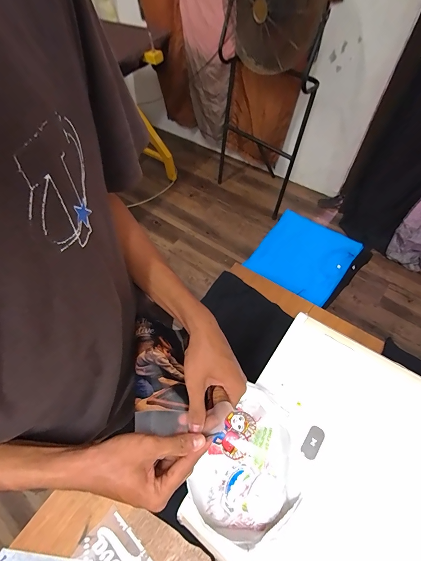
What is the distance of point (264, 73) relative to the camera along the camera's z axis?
1.372m

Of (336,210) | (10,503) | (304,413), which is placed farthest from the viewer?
(336,210)

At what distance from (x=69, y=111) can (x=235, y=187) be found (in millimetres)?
2050

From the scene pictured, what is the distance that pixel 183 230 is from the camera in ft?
6.385

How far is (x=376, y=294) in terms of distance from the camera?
5.365 feet

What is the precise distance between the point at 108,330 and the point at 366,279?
5.699 feet

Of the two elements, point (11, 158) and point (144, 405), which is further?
point (144, 405)

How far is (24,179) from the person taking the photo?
0.188 meters

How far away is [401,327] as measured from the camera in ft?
4.957

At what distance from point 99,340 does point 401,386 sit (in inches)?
19.59

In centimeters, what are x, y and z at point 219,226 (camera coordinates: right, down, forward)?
(6.6, -38.4, 197.6)

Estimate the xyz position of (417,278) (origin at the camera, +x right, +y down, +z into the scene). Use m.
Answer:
(1.266, -0.010, 1.691)

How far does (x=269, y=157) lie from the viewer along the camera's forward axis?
1.987 meters

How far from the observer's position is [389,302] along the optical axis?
1.618 metres

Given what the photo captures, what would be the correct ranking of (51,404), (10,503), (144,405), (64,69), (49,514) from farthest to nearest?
(10,503)
(49,514)
(144,405)
(51,404)
(64,69)

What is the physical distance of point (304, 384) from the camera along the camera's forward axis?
487 mm

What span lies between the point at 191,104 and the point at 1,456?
7.502ft

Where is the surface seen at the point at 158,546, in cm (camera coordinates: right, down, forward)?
(-9.5, 49.3, 51.3)

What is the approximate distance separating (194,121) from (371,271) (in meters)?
1.661

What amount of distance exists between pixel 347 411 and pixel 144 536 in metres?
0.443

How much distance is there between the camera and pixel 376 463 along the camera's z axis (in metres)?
0.434

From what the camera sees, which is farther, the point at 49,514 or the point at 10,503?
the point at 10,503

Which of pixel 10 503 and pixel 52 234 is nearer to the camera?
pixel 52 234
